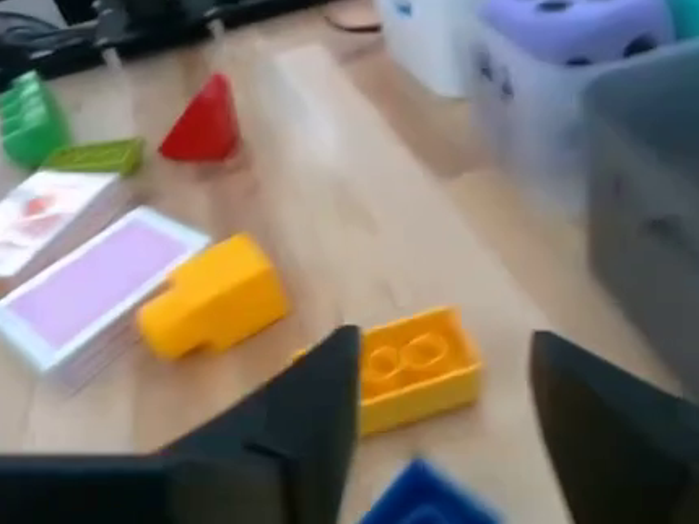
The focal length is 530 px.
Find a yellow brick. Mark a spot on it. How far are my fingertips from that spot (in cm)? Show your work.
Where the fingertips would meet: at (450, 351), depth: about 10.9 cm
Yellow brick: at (221, 300), depth: about 22.3 cm
Forward = object depth - fingertip depth = 22.3 - 10.9 = 11.4 cm
Right of the fingertips: about -8.5 cm
Down from the fingertips: about -0.2 cm
Distance = sqrt(forward^2 + right^2 + down^2) = sqrt(11.4^2 + (-8.5)^2 + (-0.2)^2) = 14.2 cm
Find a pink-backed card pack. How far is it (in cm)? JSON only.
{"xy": [62, 316], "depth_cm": 24.2}
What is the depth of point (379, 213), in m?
0.293
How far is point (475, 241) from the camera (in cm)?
26.6
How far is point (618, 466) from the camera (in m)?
0.072
